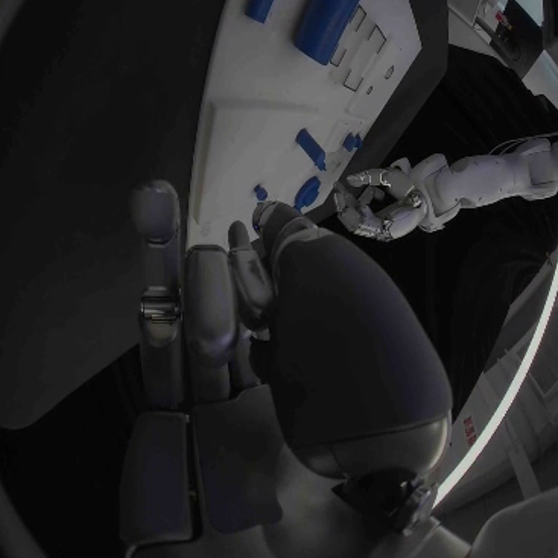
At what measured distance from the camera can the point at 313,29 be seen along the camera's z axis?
10.4 centimetres

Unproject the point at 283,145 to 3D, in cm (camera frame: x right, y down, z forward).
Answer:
(0.4, -11.8, 20.6)

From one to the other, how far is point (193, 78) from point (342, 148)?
0.30 meters

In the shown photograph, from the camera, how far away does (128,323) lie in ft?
0.84

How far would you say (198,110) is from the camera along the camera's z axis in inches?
5.24

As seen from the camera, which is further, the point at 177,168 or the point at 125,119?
the point at 177,168

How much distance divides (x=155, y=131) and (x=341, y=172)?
0.41 m

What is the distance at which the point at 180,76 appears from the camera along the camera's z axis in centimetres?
10.3

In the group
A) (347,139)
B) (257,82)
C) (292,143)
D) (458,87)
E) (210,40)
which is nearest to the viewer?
(210,40)

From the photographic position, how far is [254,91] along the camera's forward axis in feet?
0.47

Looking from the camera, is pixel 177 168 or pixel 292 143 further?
pixel 292 143

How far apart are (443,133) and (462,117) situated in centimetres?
23.7

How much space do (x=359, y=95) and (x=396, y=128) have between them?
0.40m

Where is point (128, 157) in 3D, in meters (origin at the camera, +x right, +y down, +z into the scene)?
(-0.113, -0.069, 0.117)

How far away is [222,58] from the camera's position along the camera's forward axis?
10.5 cm

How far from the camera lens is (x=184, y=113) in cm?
12.7

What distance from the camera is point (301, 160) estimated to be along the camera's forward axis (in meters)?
0.26

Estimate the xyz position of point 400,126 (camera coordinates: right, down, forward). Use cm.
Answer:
(39.3, -39.5, 51.4)

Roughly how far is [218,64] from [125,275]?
0.643 ft

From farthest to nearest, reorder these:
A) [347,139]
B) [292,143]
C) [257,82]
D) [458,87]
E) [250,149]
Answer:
[458,87]
[347,139]
[292,143]
[250,149]
[257,82]

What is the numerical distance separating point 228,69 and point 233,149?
0.187 ft

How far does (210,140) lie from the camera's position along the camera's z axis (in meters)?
0.14

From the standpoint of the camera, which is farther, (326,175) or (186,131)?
(326,175)
